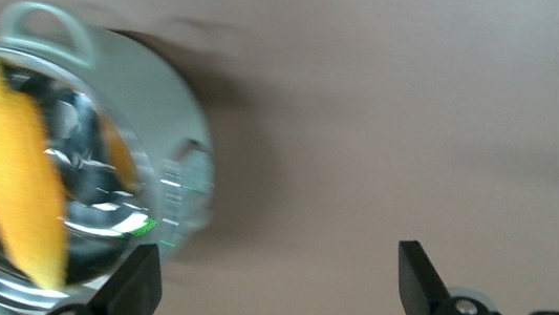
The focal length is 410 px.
How far ahead of your fingertips is the corn at (19, 182), counting only the way the gripper faces (cm)?
Answer: ~15.1 cm.
which way to nudge the arm for the corn at (19, 182), left or right
Answer: Left.
